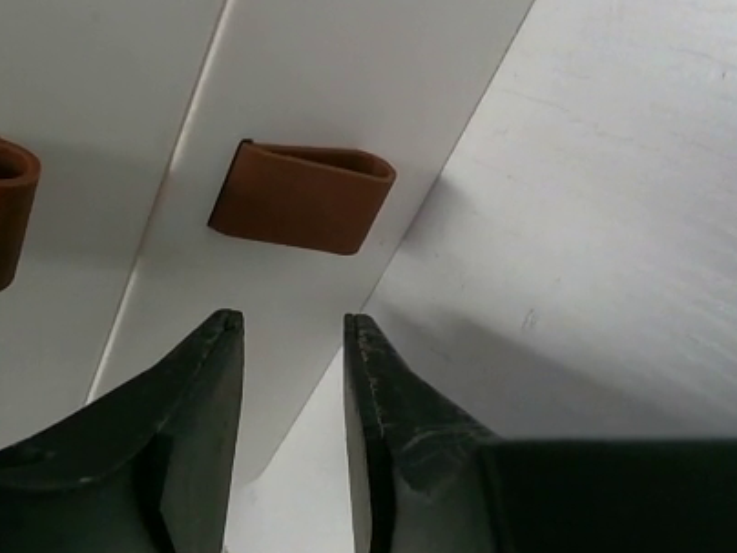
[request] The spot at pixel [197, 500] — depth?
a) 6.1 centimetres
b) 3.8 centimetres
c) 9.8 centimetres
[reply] c) 9.8 centimetres
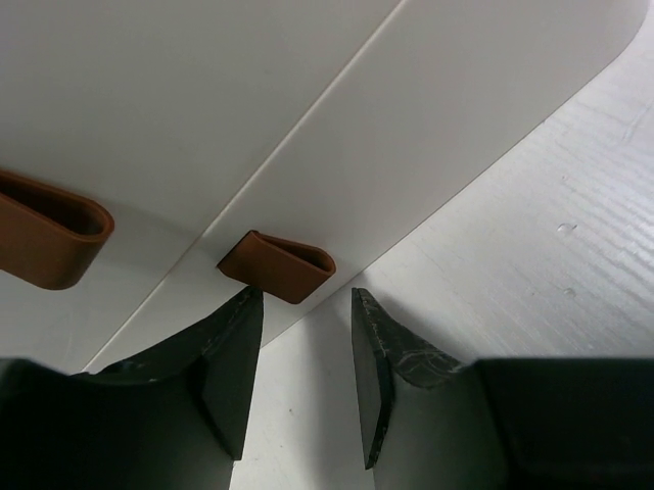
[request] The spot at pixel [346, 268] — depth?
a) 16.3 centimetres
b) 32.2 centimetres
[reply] a) 16.3 centimetres
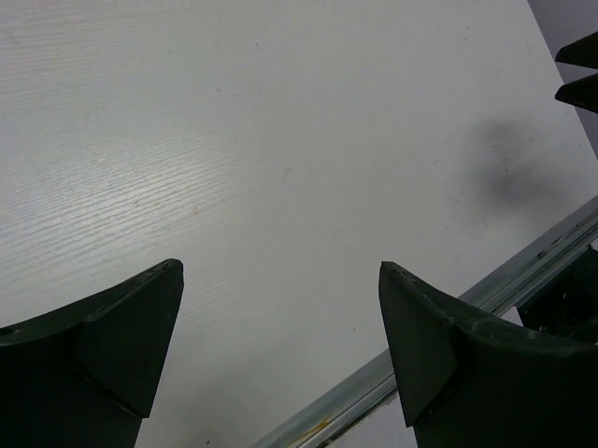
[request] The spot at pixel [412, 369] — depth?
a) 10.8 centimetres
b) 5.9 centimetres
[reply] a) 10.8 centimetres
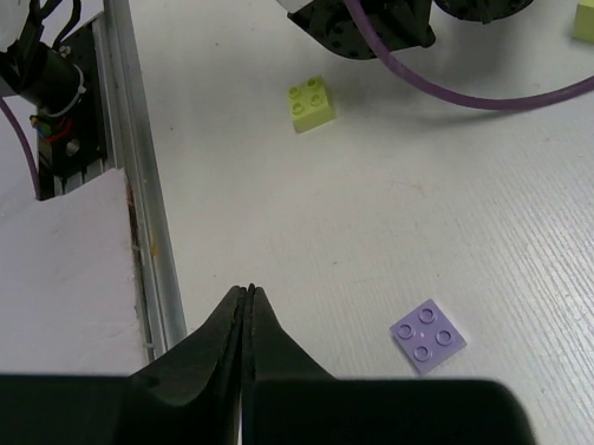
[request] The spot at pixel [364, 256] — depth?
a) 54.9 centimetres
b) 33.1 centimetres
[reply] b) 33.1 centimetres
